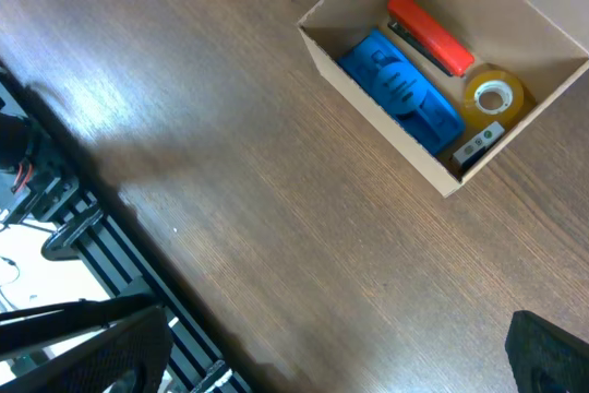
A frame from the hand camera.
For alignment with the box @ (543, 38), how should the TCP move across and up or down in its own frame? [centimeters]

Move 16.2 centimeters to the right and 6.8 centimeters up.

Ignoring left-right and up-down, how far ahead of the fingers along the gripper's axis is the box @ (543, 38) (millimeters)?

Close to 238 millimeters.

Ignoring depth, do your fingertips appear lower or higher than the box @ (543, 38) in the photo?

In the photo, the fingertips appear lower than the box @ (543, 38).

